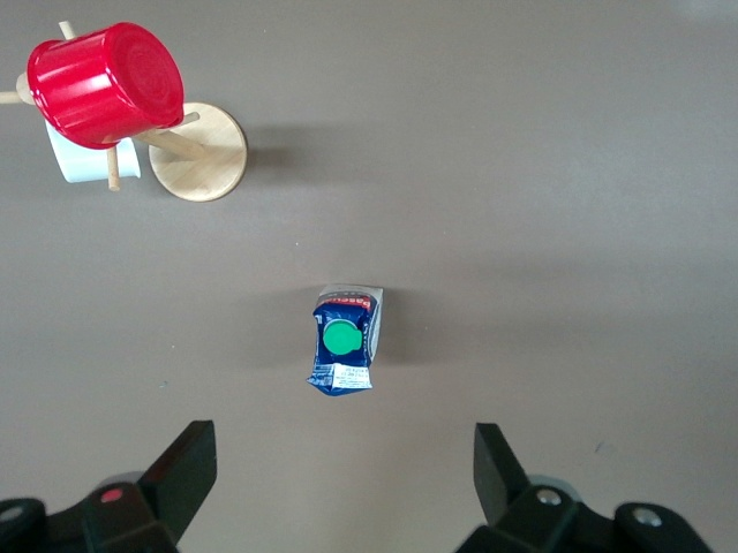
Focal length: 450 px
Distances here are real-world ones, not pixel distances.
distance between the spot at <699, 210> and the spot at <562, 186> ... 188 mm
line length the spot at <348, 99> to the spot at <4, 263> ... 518 mm
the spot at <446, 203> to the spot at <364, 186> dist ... 111 mm
